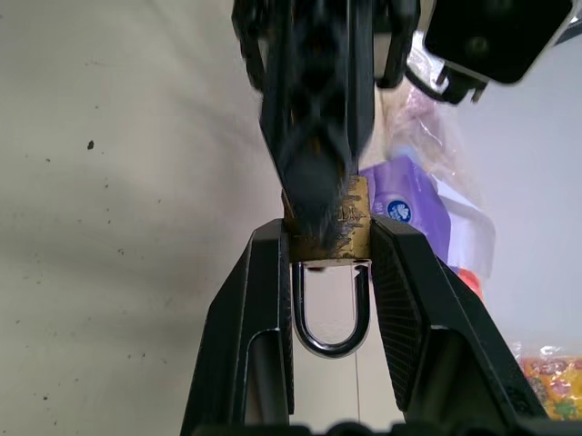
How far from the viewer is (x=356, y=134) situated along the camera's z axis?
87 millimetres

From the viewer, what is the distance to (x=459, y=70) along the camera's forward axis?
141 millimetres

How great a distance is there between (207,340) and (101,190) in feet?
0.426

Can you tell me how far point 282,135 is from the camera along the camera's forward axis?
8.8cm

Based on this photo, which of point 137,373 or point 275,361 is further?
point 137,373

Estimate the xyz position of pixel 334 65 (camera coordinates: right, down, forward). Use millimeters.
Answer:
(11, -36, 85)

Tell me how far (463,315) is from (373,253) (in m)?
0.031

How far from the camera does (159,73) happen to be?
21.4cm

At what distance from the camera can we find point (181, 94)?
0.732ft

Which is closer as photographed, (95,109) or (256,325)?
(256,325)

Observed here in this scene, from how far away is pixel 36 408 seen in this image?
0.407ft

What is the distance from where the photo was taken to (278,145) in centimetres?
8.8

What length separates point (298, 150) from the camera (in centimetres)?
8.5

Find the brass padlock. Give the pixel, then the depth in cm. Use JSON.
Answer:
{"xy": [340, 226], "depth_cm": 9.0}

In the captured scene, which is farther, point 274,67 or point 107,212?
point 107,212

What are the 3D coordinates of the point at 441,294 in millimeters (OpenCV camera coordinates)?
(28, 14, 65)

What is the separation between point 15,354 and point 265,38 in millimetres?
136

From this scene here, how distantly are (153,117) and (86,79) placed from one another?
0.121 ft
